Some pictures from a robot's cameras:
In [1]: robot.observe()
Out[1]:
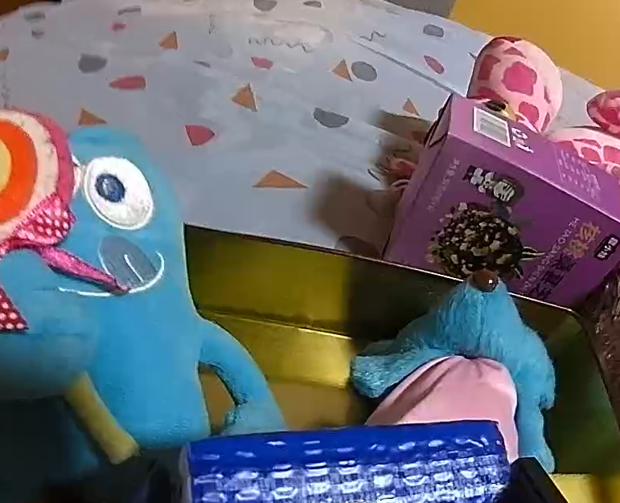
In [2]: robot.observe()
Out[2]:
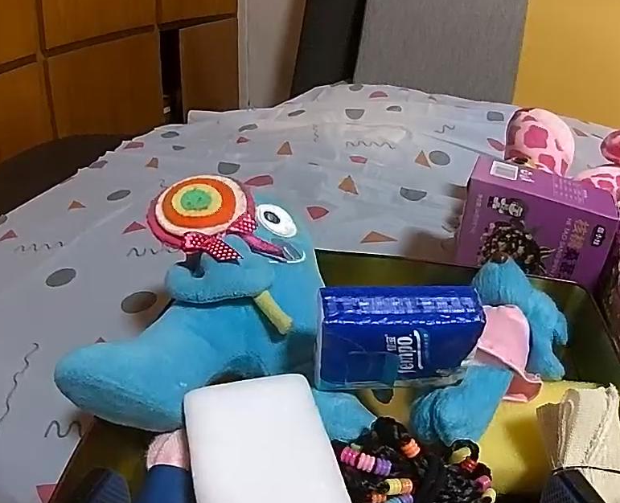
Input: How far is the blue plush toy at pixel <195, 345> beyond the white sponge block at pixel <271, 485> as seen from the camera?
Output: The blue plush toy at pixel <195, 345> sits 6.7 cm further back.
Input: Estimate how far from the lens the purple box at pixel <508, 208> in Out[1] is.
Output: Its depth is about 23.6 cm.
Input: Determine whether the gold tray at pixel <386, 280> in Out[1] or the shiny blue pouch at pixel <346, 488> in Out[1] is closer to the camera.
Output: Going with the shiny blue pouch.
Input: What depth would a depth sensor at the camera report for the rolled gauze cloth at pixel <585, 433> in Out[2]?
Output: That's 19.6 cm.
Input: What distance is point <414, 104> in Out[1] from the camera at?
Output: About 49.5 cm from the camera.
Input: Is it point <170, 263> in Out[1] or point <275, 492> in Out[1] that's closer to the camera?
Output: Point <275, 492> in Out[1] is closest.
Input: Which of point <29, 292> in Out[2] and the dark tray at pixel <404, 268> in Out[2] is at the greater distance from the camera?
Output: My answer is point <29, 292> in Out[2].
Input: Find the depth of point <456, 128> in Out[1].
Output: Looks like 23.0 cm.
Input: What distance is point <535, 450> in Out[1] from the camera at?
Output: Roughly 17.1 cm.
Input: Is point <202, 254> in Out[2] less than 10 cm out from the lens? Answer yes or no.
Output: No
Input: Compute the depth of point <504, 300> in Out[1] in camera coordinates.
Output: Point <504, 300> in Out[1] sits about 19.2 cm away.
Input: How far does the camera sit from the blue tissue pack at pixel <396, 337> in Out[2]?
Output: Roughly 20.7 cm from the viewpoint.
